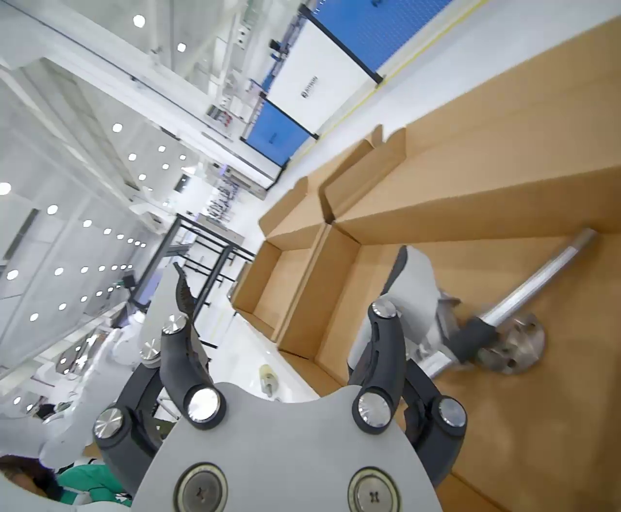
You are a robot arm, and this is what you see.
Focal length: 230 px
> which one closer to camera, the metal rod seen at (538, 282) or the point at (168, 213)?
the metal rod seen at (538, 282)
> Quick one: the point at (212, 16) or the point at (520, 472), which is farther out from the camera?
the point at (212, 16)
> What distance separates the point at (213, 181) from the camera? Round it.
about 4.8 metres
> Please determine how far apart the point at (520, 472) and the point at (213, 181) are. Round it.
about 5.3 metres
